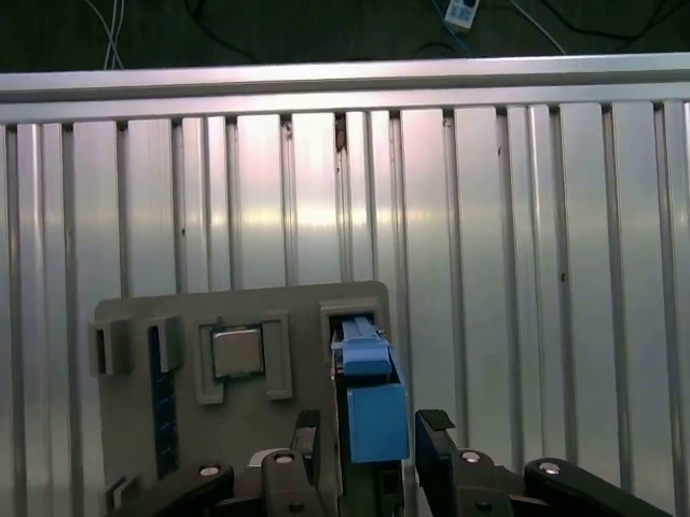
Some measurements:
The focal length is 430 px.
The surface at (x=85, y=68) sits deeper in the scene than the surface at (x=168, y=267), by 84.5 centimeters.
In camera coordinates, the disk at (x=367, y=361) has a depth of 14.8 centimeters.
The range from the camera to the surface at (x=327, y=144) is 31.3 centimeters.
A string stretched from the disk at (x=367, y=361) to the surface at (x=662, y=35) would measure 152.6 centimeters.
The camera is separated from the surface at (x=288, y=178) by 31.6 centimeters.
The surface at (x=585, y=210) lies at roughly 31.6 centimeters from the camera.
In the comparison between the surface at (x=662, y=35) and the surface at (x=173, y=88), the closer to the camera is the surface at (x=173, y=88).
